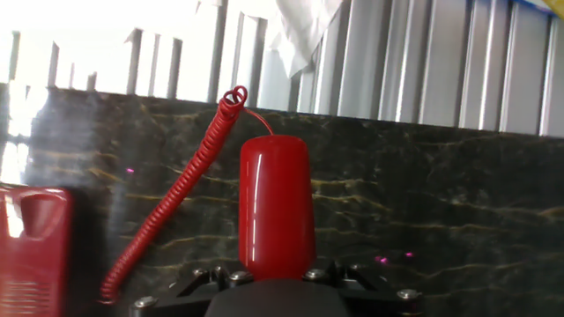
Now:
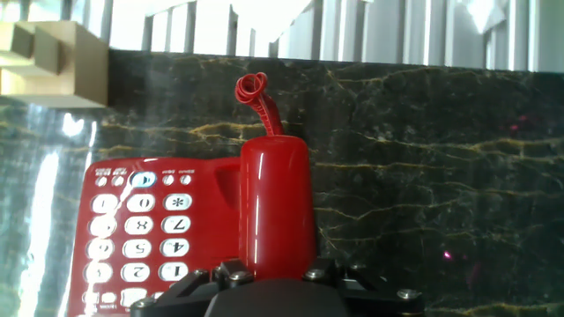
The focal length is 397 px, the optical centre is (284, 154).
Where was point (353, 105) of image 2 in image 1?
[164, 139]
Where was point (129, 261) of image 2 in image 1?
out of view
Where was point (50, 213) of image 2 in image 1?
out of view
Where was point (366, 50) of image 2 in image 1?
[179, 88]
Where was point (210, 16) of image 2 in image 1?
[34, 48]
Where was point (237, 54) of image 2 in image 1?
[57, 86]
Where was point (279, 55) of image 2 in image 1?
[97, 89]
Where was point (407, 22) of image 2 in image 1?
[220, 62]
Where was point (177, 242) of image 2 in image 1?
out of view
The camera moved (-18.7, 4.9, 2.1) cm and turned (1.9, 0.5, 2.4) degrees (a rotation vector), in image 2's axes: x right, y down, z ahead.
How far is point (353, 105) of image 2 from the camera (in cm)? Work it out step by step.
In image 1: (164, 139)
Lens distortion: small
Corrected for the turn = (164, 139) rotated by (-1.9, -0.5, -2.4) degrees = (160, 157)
Parallax in x = 160 − 353 = -193 px
Pixels from centre = 160 − 284 = -124 px
Depth = (focal length × move right − pixels from centre × move ahead) ÷ parallax = (397 × (-18.7) − (-124) × 2.1) ÷ (-193) = (-7423.9 − (-260.4)) ÷ (-193) = -7163.5 ÷ (-193) = 37.1 cm
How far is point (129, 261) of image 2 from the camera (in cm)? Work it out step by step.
In image 1: out of view, so can't triangulate
Depth by eye ≈ 32.1 cm
